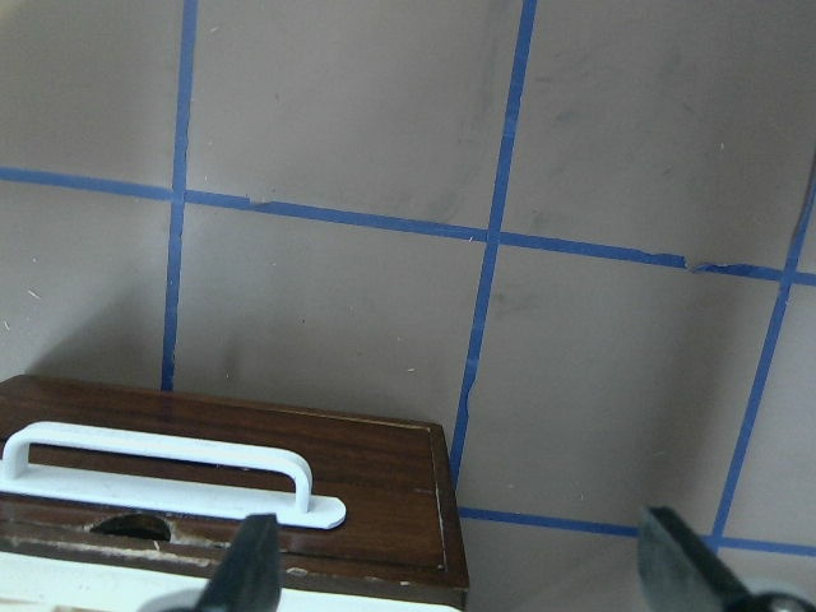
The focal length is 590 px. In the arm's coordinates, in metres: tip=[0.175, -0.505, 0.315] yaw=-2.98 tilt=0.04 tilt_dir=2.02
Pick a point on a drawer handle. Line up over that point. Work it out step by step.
Drawer handle: at (298, 509)
Spot straight below the gripper: (424, 324)
Gap right in the image ≈ -0.074 m
Gap up in the image ≈ -0.074 m
Image right, in the arm's axes = (cos(yaw), sin(yaw)) = (cos(-2.98), sin(-2.98)) = (-0.987, -0.161)
Image up, in the arm's axes = (-sin(yaw), cos(yaw)) = (0.161, -0.987)
Move = gap right · image right + gap up · image up = -0.074 · (-0.987, -0.161) + (-0.074) · (0.161, -0.987) = (0.061, 0.085) m
Target = tip + move = (0.175, -0.505) + (0.061, 0.085) = (0.236, -0.420) m
Length of the move = √(0.061² + 0.085²) = 0.105 m
Lined up to begin with (within 0.02 m)? 0.105 ≥ 0.02, so no
